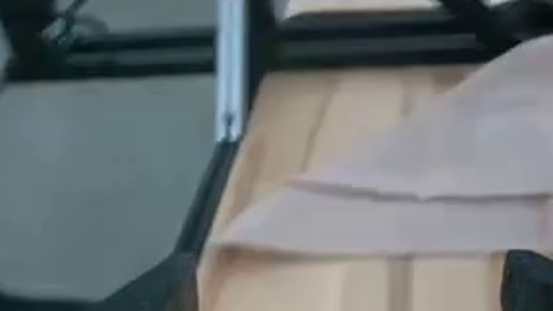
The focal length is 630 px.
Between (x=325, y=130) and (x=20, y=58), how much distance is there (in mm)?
347

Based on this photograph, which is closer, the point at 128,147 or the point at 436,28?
the point at 436,28

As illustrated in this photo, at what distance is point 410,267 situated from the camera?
39.4 centimetres

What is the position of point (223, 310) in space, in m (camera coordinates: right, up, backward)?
(-0.033, -0.097, -0.391)

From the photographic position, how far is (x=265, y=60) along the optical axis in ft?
1.996

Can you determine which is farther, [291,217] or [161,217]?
[161,217]

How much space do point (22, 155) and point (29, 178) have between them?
14.8cm

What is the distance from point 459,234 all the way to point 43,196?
1780mm

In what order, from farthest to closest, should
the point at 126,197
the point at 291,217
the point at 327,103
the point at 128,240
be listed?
the point at 126,197 → the point at 128,240 → the point at 327,103 → the point at 291,217

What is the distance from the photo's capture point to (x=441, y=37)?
590mm

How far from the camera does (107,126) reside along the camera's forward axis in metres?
2.215

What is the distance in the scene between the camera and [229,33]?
1.803 ft

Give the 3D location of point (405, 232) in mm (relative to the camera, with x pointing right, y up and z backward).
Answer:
(86, -52, -415)

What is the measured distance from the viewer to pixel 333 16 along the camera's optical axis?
66.0 centimetres

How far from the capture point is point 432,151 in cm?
47.2

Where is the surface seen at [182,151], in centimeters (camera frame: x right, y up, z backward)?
(-30.3, 1.2, -203.9)

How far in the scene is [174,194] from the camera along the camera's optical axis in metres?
1.871

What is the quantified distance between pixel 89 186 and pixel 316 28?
147.7cm

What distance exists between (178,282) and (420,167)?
1.272 ft

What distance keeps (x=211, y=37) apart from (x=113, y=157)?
1.490 metres

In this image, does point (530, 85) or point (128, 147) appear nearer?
point (530, 85)

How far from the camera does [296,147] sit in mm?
514

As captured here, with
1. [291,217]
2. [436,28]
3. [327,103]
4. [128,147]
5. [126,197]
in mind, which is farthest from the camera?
[128,147]
